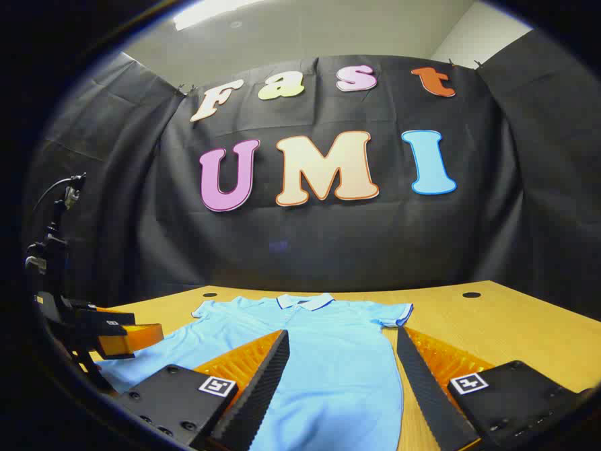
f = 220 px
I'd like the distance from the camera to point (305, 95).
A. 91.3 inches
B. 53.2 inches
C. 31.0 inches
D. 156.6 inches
C
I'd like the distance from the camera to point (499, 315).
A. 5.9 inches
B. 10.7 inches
B
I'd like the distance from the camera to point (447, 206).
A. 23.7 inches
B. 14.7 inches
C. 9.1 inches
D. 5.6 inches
A
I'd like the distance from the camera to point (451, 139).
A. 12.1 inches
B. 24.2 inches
B
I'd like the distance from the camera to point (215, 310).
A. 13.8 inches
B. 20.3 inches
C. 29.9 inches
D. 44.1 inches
B
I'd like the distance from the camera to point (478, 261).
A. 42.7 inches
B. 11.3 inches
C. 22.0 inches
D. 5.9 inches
C
